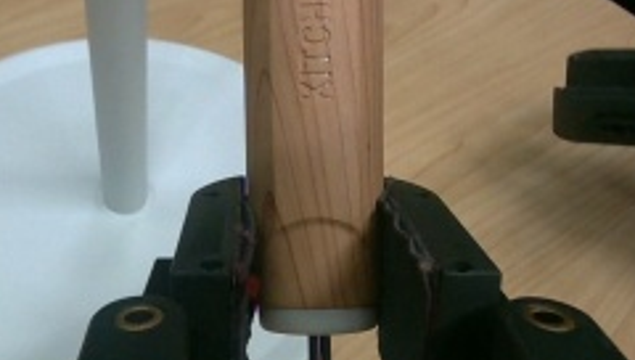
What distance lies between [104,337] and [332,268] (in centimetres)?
4.2

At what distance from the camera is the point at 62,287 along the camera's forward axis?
21.2 centimetres

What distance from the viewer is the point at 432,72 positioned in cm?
36.3

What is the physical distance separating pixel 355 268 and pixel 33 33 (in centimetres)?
28.5

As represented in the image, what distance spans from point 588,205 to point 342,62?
0.872 feet

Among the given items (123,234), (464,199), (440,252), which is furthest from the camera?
(464,199)

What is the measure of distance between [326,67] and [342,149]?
14 millimetres

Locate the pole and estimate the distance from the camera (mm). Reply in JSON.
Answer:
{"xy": [117, 38], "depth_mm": 176}

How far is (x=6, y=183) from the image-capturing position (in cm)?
23.5

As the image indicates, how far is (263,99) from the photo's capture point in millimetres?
98

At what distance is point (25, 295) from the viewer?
0.21m

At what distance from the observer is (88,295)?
8.39 inches

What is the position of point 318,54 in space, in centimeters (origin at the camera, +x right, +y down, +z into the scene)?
(0.0, -2.1, 9.7)

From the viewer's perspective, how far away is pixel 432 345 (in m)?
0.08

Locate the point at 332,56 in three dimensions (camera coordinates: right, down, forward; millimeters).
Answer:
(2, -20, 97)

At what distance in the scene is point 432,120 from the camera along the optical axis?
336 mm

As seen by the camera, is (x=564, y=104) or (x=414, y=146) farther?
(x=414, y=146)

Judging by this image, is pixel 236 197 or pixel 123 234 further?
pixel 123 234
